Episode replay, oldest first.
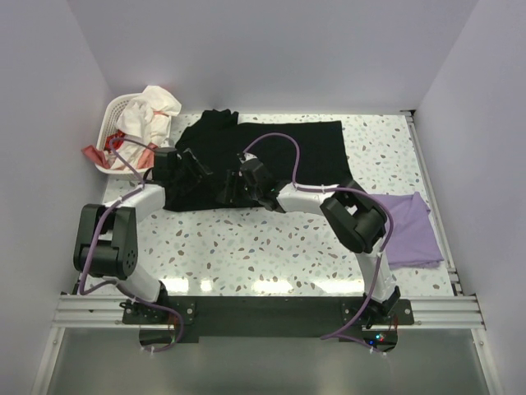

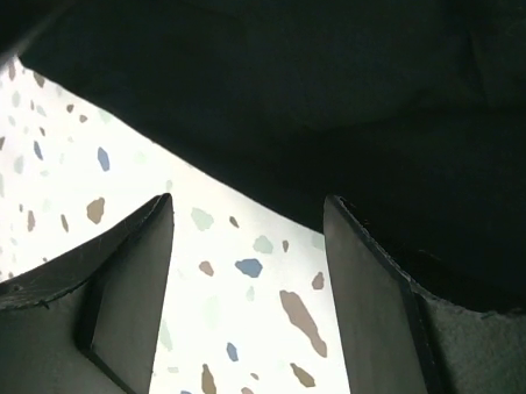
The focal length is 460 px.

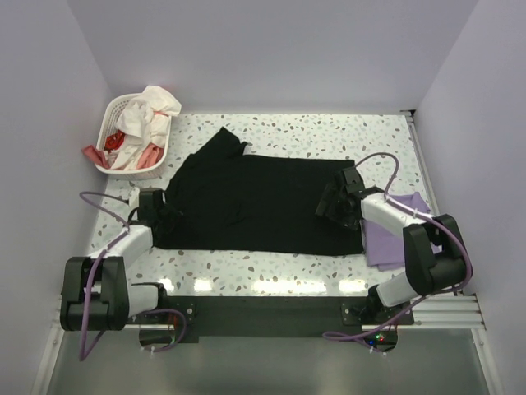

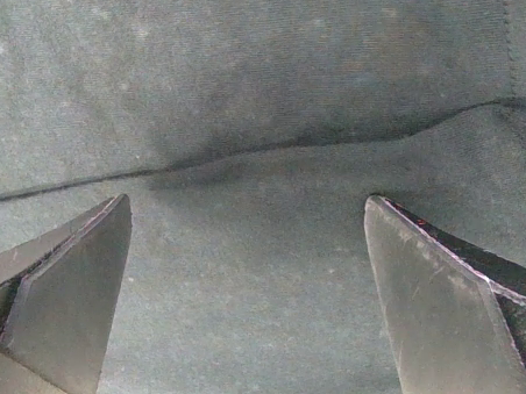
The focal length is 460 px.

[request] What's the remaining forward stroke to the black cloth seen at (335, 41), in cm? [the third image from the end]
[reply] 4.6 cm
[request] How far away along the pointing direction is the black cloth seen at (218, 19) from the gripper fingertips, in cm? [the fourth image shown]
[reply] 3.2 cm
